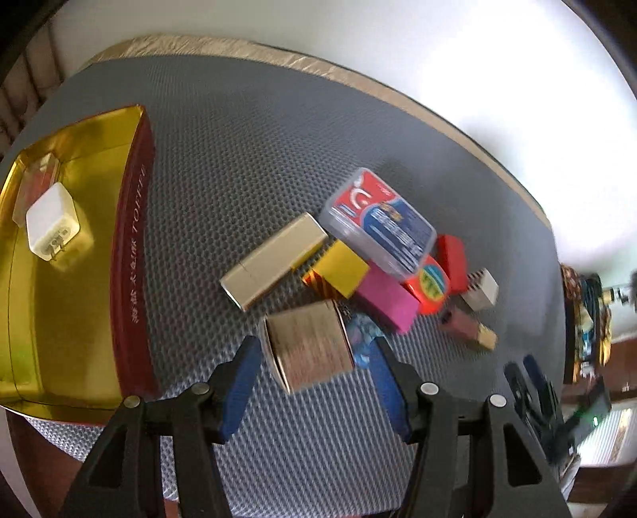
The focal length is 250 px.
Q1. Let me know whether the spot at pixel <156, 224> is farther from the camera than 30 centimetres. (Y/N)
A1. N

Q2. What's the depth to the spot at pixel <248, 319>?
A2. approx. 17.6 centimetres

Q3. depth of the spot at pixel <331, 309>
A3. approx. 14.7 centimetres

